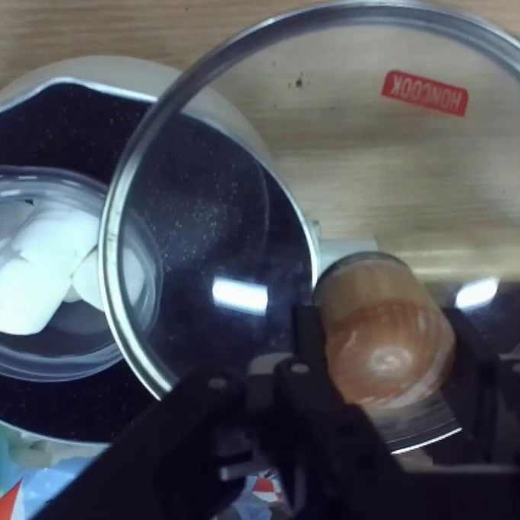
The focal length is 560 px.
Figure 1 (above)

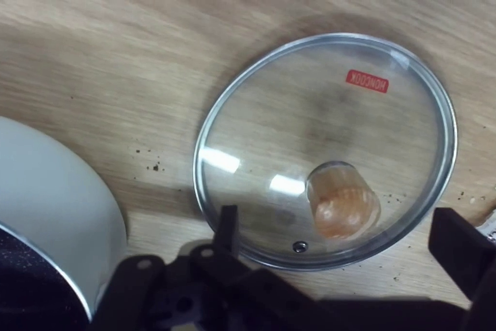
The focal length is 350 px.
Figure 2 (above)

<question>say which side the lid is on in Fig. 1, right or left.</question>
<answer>Right.</answer>
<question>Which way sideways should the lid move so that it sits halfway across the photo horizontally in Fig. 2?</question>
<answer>Left.</answer>
